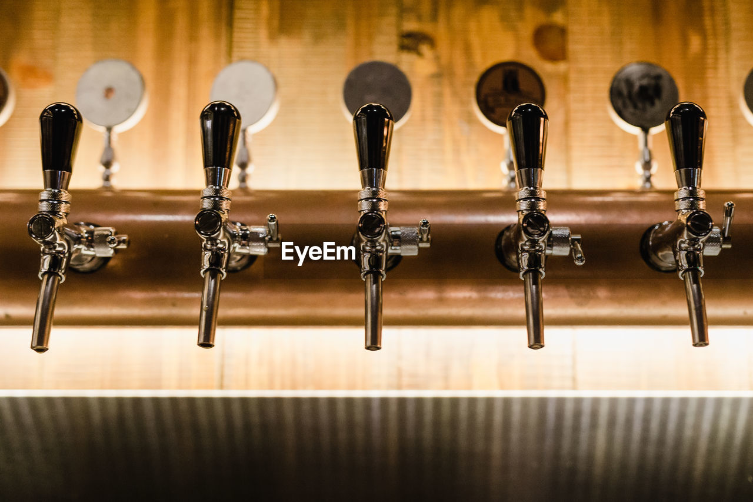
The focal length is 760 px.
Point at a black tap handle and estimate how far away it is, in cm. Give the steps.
Pixel: (687, 142)
Endpoints: (685, 102), (688, 186)
Apparent span = sqrt((688 - 685)^2 + (186 - 102)^2) = 84 px
Real span ≈ 7.4 cm
Distance = focal length * real span / apparent span = 760 * 7.4 / 84 = 67.0 cm
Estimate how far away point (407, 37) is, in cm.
95.6
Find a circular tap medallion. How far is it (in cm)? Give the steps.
Pixel: (247, 93)
Endpoints: (226, 66), (271, 122)
Apparent span = sqrt((271 - 226)^2 + (122 - 66)^2) = 72 px
Real span ≈ 8.2 cm
Distance = focal length * real span / apparent span = 760 * 8.2 / 72 = 86.6 cm
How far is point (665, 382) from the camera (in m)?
0.89
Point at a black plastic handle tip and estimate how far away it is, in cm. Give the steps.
Pixel: (59, 136)
Endpoints: (56, 170), (62, 102)
Apparent span = sqrt((62 - 56)^2 + (170 - 102)^2) = 68 px
Real span ≈ 6.0 cm
Distance = focal length * real span / apparent span = 760 * 6.0 / 68 = 67.1 cm
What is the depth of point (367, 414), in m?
0.77
